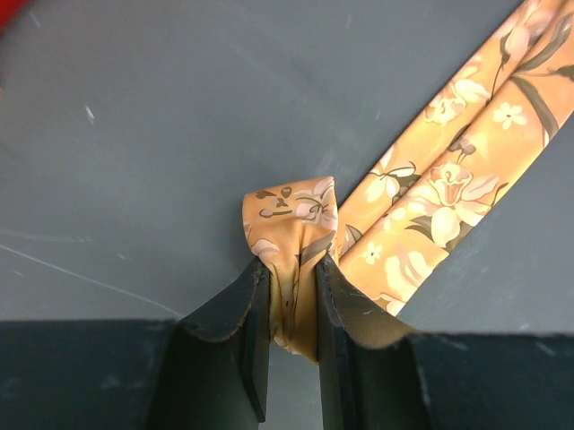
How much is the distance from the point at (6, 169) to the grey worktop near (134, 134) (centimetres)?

5.7 cm

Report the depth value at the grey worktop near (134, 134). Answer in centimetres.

15.7 cm

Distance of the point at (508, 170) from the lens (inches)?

6.6 in

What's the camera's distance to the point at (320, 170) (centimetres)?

16.3 cm

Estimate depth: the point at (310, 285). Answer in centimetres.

12.5 cm

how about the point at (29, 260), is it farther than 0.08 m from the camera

Yes

